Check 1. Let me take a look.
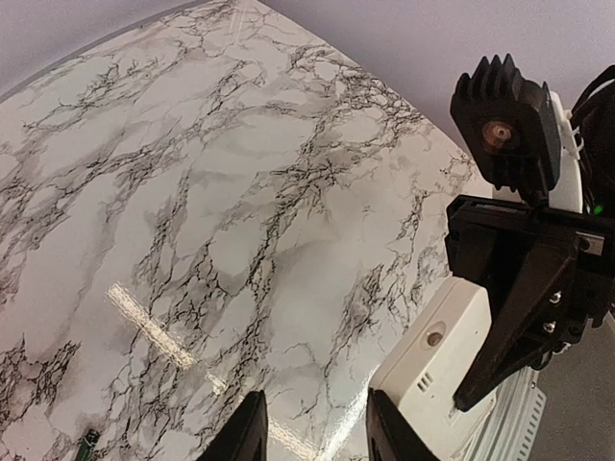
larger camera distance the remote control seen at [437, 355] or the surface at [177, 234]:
The surface at [177, 234].
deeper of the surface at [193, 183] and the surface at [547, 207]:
The surface at [193, 183].
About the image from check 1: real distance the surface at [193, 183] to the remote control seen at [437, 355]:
11.2 in.
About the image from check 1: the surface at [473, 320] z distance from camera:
4.0 in.
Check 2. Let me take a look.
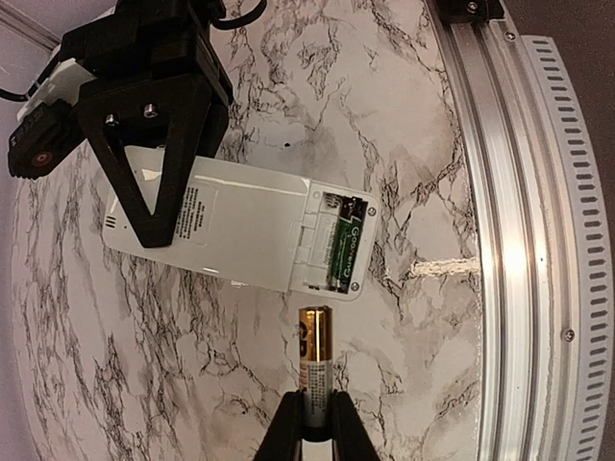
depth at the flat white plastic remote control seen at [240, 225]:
5.7 in.
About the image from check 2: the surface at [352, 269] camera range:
5.9 in.
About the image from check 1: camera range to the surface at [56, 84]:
11.5 in.
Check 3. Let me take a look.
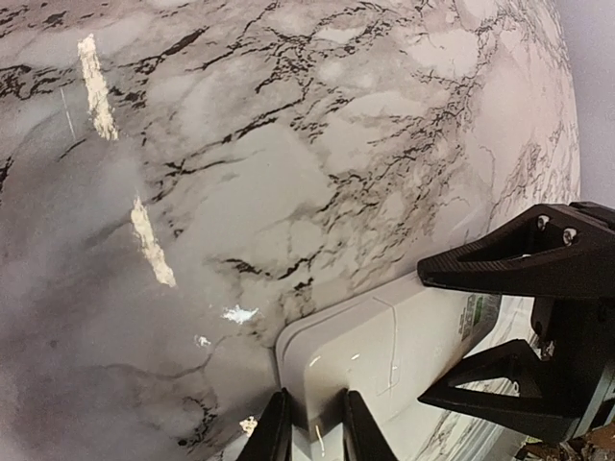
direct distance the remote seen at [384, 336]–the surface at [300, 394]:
1.3 in.
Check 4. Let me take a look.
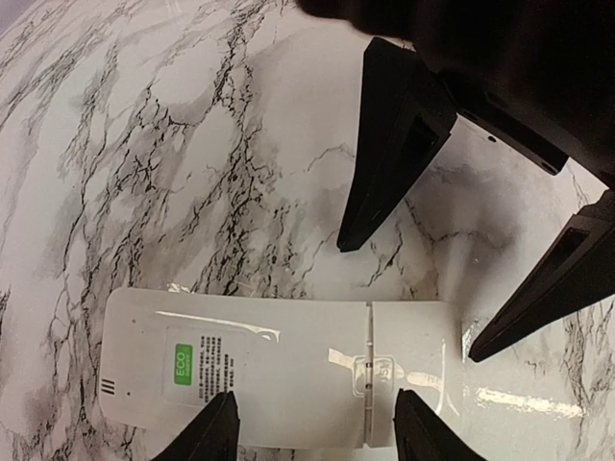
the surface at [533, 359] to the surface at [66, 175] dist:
10.5 in.
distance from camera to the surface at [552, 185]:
6.1 in.
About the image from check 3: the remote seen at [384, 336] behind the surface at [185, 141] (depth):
1.2 in.
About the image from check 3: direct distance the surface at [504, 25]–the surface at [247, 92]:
8.6 in.
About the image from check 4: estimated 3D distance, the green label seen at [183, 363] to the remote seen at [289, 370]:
1.5 in.
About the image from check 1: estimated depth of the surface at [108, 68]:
12.9 in.
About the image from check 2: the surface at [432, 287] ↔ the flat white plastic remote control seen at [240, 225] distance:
6.3 in.
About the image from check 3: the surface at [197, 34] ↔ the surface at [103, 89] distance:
1.1 in.
